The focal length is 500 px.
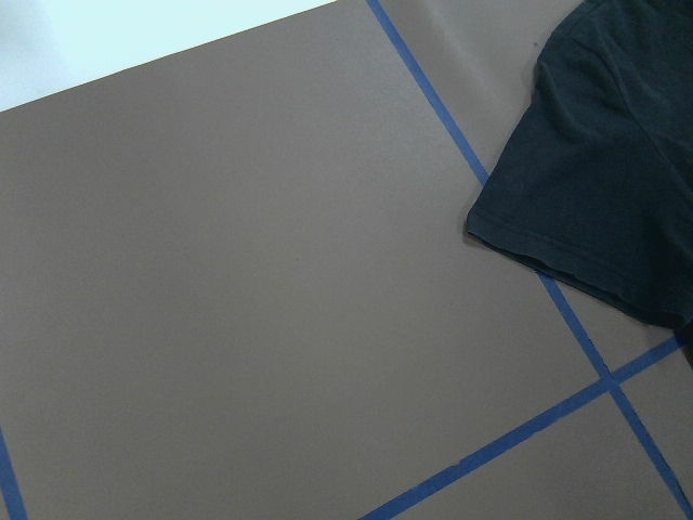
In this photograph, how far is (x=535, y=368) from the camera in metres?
0.37

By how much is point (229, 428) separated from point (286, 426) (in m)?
0.04

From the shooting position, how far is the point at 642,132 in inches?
17.44

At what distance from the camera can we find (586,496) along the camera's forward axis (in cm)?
34.9

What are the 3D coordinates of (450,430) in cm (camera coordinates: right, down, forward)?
(7.3, 11.9, 35.6)

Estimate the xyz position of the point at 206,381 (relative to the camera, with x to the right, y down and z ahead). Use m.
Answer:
(-0.099, 0.083, 0.353)

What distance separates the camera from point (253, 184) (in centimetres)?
40.2

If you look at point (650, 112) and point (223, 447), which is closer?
point (223, 447)

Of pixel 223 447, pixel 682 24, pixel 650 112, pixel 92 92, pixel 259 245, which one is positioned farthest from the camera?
pixel 682 24

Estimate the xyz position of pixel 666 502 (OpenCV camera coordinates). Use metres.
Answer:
(0.225, 0.168, 0.352)

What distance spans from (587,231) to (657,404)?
14.1 centimetres

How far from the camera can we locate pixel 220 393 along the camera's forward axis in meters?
0.35

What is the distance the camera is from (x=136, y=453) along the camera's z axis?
336 millimetres

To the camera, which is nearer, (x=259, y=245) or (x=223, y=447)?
(x=223, y=447)

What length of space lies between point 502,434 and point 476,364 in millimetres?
52

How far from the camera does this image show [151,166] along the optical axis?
0.40 metres

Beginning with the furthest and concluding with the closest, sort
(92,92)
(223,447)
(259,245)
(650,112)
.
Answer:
(650,112)
(92,92)
(259,245)
(223,447)

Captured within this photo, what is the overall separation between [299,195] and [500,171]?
0.553ft

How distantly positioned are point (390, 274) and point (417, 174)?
9.0 cm

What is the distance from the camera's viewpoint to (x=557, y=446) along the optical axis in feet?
1.18

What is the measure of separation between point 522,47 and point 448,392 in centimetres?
32.5

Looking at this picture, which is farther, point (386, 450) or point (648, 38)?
point (648, 38)

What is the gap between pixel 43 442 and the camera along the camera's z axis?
1.093 feet
